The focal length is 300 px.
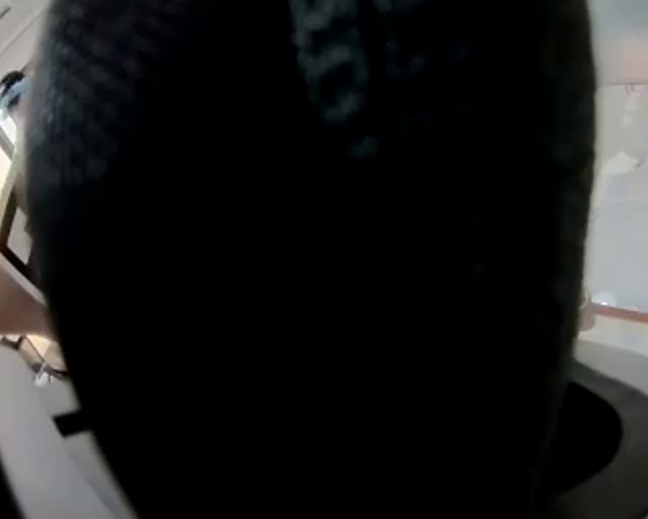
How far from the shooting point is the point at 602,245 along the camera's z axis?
608 mm

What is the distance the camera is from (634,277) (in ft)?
1.650

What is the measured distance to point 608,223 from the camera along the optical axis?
614mm

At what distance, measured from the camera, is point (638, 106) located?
0.455 meters

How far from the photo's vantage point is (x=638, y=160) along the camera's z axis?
1.868ft

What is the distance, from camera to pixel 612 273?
556 millimetres

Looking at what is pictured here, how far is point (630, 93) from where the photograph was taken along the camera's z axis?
455 millimetres
